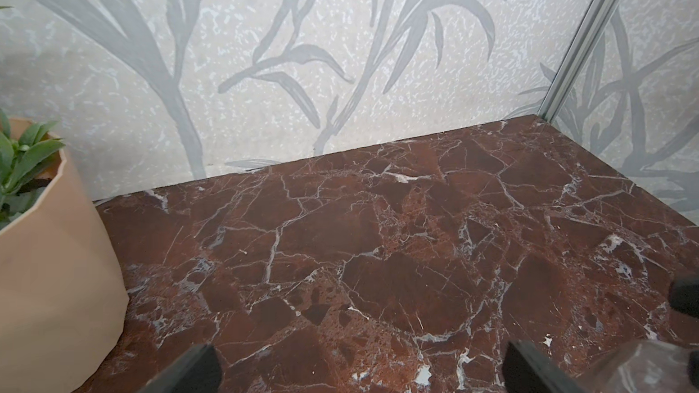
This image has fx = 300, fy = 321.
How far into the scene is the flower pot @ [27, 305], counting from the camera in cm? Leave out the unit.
20.3
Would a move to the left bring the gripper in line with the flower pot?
yes
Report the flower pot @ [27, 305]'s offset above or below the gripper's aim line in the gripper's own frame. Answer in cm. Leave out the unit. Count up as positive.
-7.0
